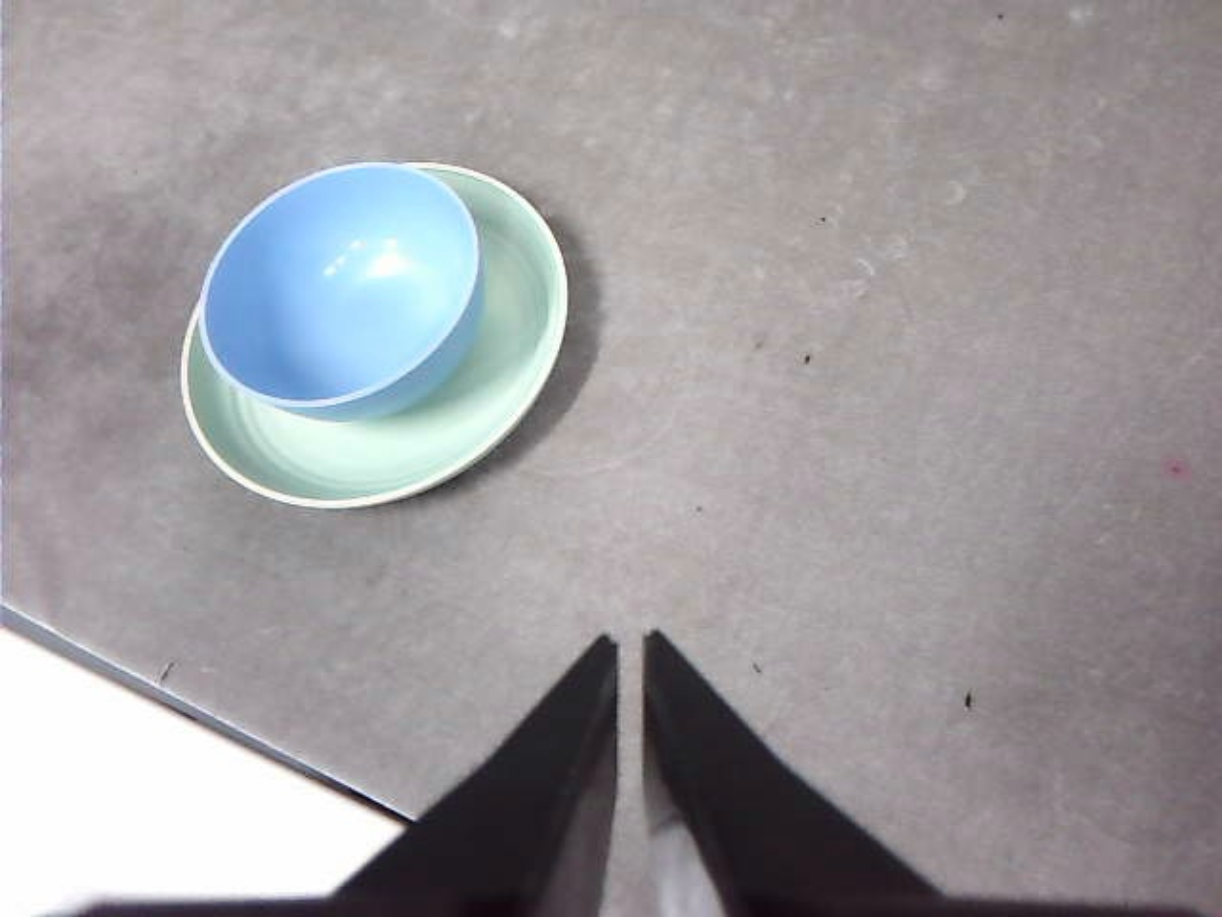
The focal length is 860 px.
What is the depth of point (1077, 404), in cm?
38.2
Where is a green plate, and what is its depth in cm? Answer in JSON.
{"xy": [294, 459], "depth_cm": 43.1}
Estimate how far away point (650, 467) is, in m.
0.399
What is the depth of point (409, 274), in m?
0.445
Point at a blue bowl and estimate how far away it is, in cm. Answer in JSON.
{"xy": [346, 291], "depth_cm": 45.1}
